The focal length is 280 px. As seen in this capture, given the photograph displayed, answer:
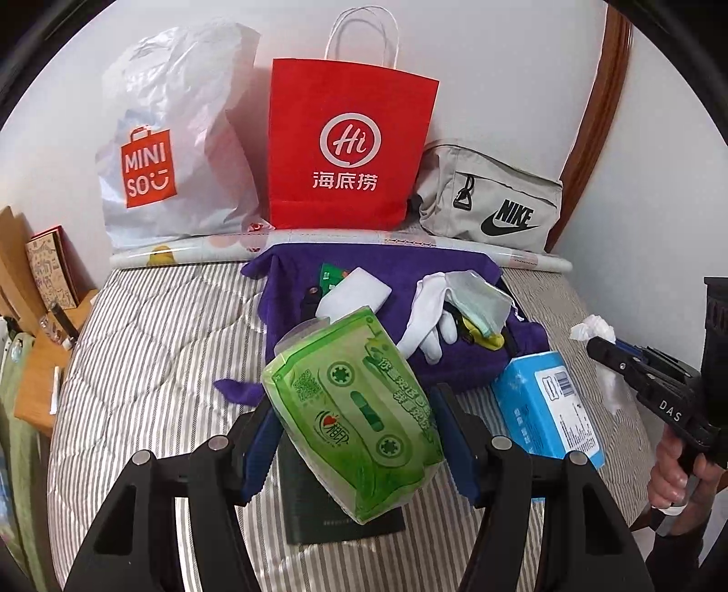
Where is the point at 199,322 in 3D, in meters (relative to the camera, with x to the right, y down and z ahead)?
(-0.190, 0.007, 0.292)

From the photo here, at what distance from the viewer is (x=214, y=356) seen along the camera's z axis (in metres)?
0.27

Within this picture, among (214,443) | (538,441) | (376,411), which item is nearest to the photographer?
(214,443)

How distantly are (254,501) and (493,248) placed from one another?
501mm

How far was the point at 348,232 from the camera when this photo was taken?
0.39 m

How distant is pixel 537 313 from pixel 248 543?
0.51 meters

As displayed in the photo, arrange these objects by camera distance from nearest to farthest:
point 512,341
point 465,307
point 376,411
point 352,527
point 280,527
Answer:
1. point 376,411
2. point 352,527
3. point 280,527
4. point 465,307
5. point 512,341

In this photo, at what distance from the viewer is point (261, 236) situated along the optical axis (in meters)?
0.35

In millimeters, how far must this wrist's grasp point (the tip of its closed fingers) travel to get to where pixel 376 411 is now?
36

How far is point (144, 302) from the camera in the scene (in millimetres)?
294

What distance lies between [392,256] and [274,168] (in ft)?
0.70

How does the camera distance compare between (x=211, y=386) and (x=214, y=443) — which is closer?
(x=214, y=443)

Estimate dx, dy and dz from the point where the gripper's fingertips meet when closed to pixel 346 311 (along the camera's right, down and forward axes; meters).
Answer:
(-0.013, -0.040, 0.151)

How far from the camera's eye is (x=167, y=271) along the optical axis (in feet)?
1.09

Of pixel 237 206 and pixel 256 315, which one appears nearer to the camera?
pixel 256 315

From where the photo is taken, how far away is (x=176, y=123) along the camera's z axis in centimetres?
21.4

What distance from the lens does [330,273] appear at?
0.36 meters

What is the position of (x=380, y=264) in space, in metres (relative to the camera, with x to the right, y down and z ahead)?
(0.029, -0.072, 0.383)

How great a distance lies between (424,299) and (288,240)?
191mm

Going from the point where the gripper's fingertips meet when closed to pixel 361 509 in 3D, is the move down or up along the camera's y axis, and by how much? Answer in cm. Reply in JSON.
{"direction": "down", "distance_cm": 3.9}

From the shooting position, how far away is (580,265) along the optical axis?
22.68 inches

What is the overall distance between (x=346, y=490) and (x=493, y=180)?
0.50 m

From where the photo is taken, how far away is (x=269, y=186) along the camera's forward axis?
0.39 m

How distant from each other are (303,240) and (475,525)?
38.8 centimetres

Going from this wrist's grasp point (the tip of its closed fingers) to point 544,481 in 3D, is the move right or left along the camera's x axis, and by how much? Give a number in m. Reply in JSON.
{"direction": "right", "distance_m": 0.054}

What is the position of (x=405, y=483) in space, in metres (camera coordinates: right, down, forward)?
(0.017, 0.063, 0.091)
